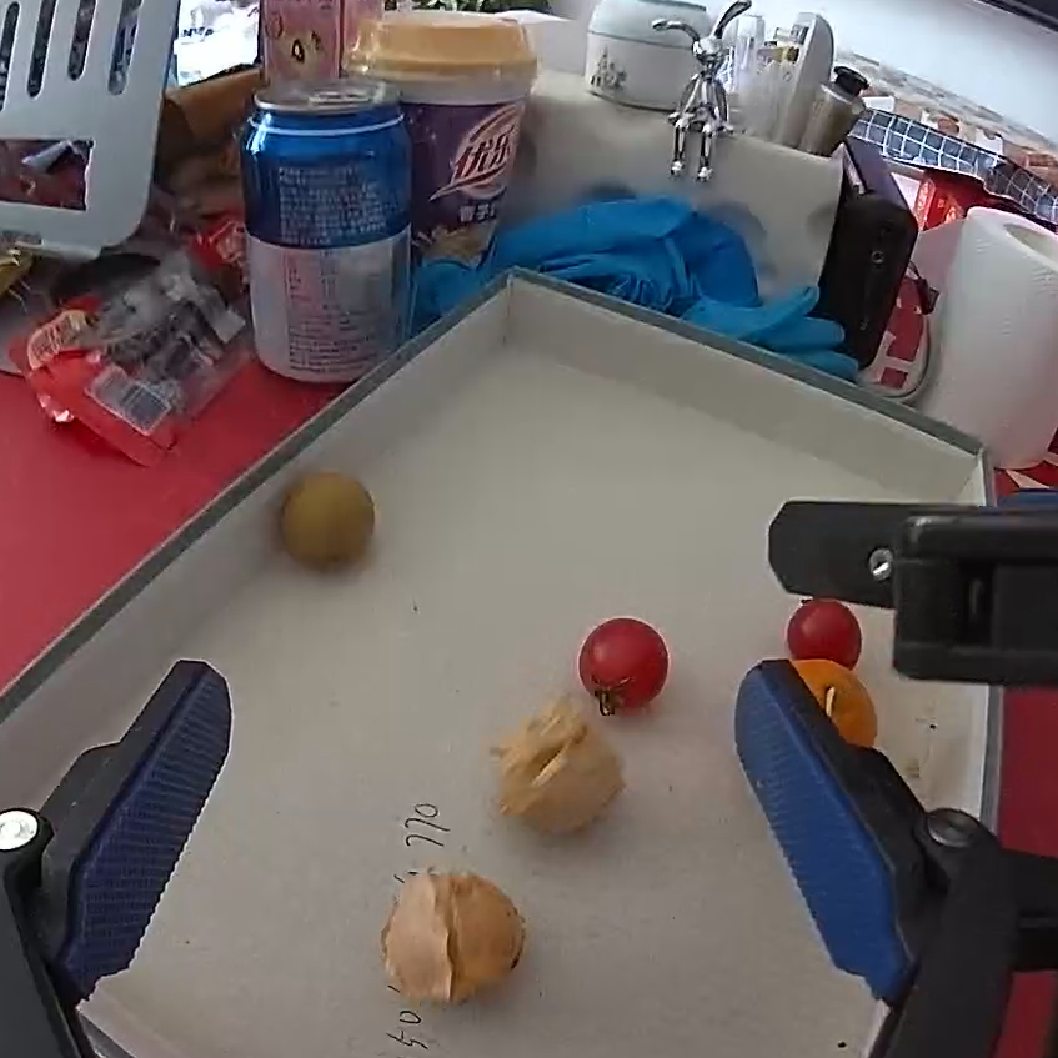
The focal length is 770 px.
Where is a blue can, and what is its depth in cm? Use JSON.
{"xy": [322, 149], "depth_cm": 24.0}
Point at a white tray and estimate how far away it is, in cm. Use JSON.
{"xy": [565, 459], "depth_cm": 27.3}
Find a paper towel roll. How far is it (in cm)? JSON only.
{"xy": [1023, 301], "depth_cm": 25.5}
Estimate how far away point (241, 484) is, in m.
0.203
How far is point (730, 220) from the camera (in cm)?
32.3
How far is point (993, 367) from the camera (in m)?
0.277
